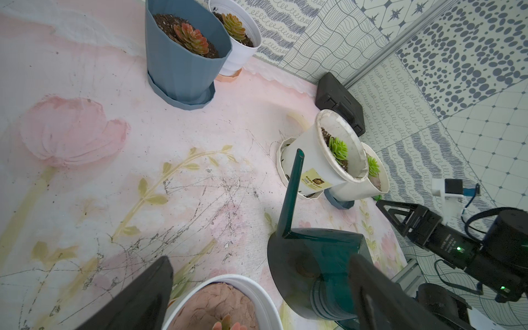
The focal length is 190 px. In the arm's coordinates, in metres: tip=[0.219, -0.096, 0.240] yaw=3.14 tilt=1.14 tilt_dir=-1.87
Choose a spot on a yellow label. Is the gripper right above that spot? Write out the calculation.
Yellow label: at (310, 178)
Where the gripper would land: (173, 282)
Error right in the picture ≈ 0.232 m
Error up in the picture ≈ 0.186 m
Picture right, in the arm's axes = (cos(yaw), sin(yaw)) = (cos(3.14), sin(3.14)) = (-1.000, 0.002)
Picture up, in the arm's axes = (-sin(yaw), cos(yaw)) = (-0.002, -1.000)
Move = error right × picture right + error up × picture up = 0.232 × (-1.000, 0.002) + 0.186 × (-0.002, -1.000) = (-0.232, -0.186) m
Target = tip + move = (0.219, -0.096) + (-0.232, -0.186) = (-0.013, -0.282) m
Distance to move = √((-0.232)² + (-0.186)²) = 0.297 m
Lined up (within 0.02 m)? 0.297 ≥ 0.02, so no
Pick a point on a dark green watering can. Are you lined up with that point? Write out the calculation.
Dark green watering can: at (308, 253)
Where the gripper would land: (173, 282)
Error right in the picture ≈ 0.187 m
Error up in the picture ≈ 0.038 m
Picture right, in the arm's axes = (cos(yaw), sin(yaw)) = (cos(3.14), sin(3.14)) = (-1.000, 0.002)
Picture up, in the arm's axes = (-sin(yaw), cos(yaw)) = (-0.002, -1.000)
Move = error right × picture right + error up × picture up = 0.187 × (-1.000, 0.002) + 0.038 × (-0.002, -1.000) = (-0.187, -0.038) m
Target = tip + move = (0.219, -0.096) + (-0.187, -0.038) = (0.032, -0.134) m
Distance to move = √((-0.187)² + (-0.038)²) = 0.191 m
Lined up (within 0.02 m)? 0.191 ≥ 0.02, so no
